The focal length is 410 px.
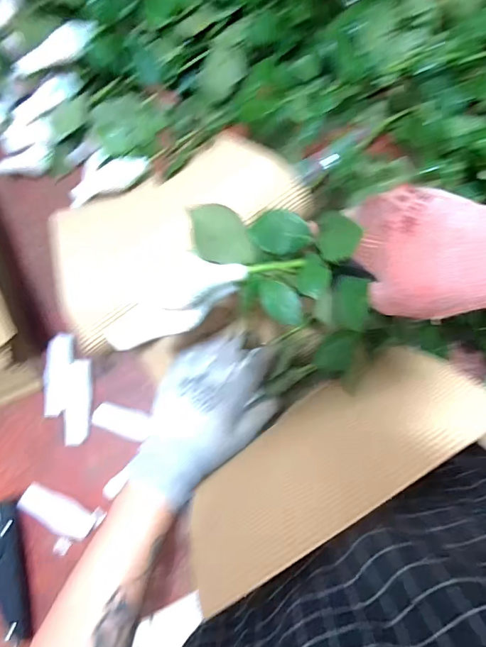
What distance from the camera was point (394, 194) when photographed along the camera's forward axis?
24.4 centimetres

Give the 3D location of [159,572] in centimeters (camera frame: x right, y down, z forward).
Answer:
(-6.4, 19.2, 31.8)

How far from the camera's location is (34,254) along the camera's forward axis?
0.542 metres

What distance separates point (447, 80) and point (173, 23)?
1.061 feet

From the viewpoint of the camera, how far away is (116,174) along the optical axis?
0.472 metres

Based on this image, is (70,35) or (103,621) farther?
(70,35)

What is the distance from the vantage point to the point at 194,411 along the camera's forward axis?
356mm

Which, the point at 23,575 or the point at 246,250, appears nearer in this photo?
the point at 246,250

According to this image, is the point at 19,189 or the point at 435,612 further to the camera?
the point at 19,189

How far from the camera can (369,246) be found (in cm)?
23.2

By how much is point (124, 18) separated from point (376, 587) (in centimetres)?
57.2

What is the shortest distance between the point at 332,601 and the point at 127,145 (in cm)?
49.5

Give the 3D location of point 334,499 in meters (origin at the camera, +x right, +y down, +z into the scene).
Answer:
(0.068, 0.130, 0.306)

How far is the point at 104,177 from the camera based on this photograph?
47.6cm

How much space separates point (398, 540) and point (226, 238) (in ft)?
0.614

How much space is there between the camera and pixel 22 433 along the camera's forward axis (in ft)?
1.654

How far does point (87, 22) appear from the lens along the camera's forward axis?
45.5cm

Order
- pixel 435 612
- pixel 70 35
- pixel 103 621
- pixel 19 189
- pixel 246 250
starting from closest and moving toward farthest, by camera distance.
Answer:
pixel 435 612 < pixel 246 250 < pixel 103 621 < pixel 70 35 < pixel 19 189

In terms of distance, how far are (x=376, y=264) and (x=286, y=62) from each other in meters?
0.410

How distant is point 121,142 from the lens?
0.495 metres

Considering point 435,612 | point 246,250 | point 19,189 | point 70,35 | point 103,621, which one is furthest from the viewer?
point 19,189

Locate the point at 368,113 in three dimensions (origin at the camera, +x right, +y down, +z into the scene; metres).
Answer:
(0.161, -0.270, 0.529)

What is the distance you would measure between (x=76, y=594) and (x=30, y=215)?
0.465 m
